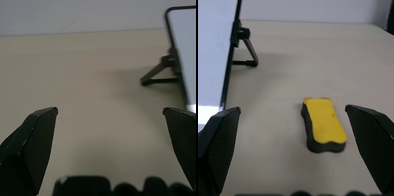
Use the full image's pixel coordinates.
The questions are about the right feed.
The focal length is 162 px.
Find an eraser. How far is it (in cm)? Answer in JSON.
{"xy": [324, 122], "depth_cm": 18.4}
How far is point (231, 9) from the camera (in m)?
0.21
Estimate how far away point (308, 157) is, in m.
0.17
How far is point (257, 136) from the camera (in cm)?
18.5
